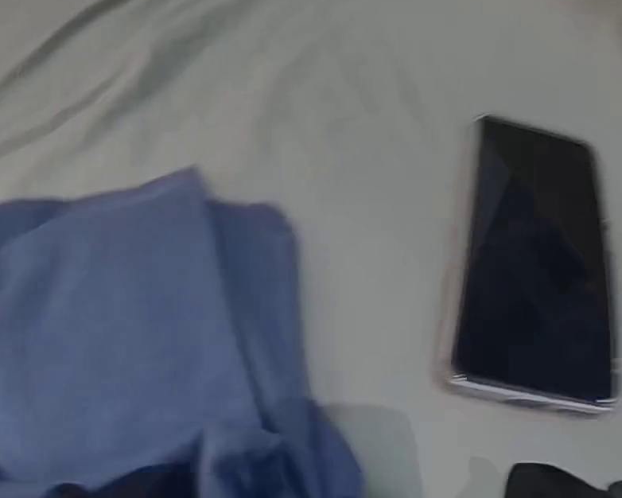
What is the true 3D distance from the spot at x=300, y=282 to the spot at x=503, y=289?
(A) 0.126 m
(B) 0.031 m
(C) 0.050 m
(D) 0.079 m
D
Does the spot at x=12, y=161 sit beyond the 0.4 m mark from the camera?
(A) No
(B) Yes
A
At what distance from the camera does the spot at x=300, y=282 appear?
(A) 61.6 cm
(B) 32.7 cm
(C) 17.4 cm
C
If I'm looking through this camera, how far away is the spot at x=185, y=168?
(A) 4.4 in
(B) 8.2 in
B
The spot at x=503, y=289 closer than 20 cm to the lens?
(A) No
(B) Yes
B
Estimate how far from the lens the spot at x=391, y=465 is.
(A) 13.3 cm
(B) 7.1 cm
A
